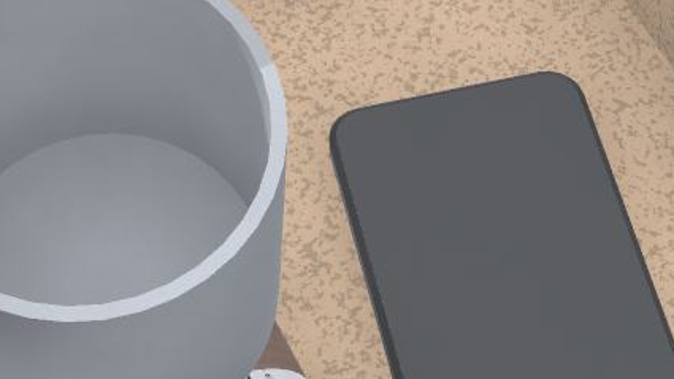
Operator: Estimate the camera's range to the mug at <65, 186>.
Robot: 0.440 meters
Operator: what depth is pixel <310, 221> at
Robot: 0.518 meters
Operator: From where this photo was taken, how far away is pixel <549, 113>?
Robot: 0.526 meters
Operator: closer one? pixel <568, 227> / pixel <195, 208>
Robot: pixel <195, 208>
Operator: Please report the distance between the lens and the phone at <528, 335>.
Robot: 0.491 meters
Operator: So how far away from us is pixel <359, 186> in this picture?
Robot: 0.514 meters
